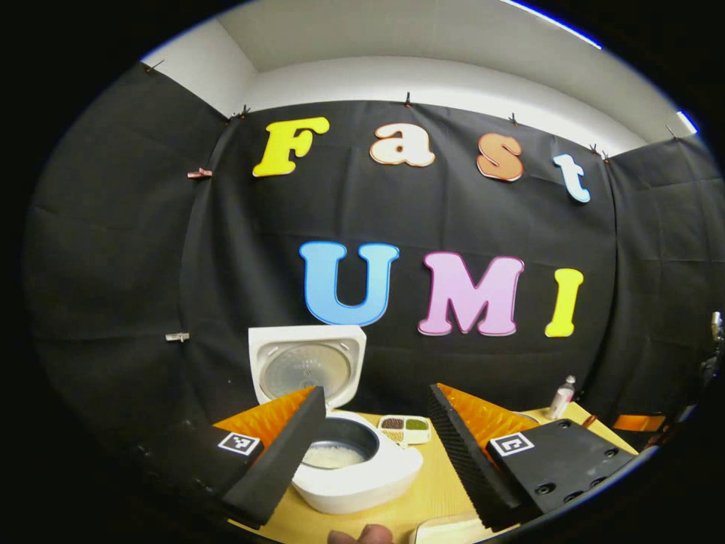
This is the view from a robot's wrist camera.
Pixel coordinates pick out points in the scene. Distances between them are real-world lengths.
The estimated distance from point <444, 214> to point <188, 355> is 115.2 cm.
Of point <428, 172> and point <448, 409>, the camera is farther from point <428, 172>.
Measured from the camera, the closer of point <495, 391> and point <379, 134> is point <495, 391>.
